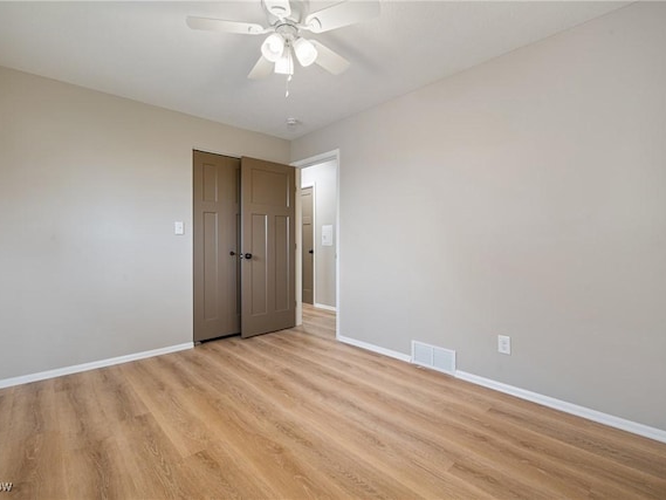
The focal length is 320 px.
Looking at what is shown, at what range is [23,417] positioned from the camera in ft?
6.19

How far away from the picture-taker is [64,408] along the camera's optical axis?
201 cm

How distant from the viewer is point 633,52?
1.85 m

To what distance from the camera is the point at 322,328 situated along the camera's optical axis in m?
4.06

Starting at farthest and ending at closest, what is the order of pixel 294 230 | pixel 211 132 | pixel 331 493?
pixel 294 230 → pixel 211 132 → pixel 331 493

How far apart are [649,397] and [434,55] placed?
98.0 inches

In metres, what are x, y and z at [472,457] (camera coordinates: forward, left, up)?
(1.62, -0.70, -1.04)

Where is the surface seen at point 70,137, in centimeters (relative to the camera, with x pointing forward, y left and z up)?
(256, 219, 94)

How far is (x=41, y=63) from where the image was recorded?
2.26 metres

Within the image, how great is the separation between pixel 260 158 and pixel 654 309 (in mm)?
3661

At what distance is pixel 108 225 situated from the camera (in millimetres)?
2738

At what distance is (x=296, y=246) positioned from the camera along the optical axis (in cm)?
416

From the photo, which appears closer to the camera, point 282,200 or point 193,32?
point 193,32

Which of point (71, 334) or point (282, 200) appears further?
point (282, 200)

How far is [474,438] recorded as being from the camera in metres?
1.78

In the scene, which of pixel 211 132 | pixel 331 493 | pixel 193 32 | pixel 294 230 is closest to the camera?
pixel 331 493

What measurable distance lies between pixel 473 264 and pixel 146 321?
9.70 feet

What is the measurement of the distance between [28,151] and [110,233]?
0.82 meters

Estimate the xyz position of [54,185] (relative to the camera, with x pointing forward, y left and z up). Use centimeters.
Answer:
(248, 226, 52)

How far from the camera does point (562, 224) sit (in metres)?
2.08

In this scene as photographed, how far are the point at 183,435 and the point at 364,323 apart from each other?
1.94 m

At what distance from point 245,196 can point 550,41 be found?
2910 millimetres

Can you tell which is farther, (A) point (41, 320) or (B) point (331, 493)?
(A) point (41, 320)
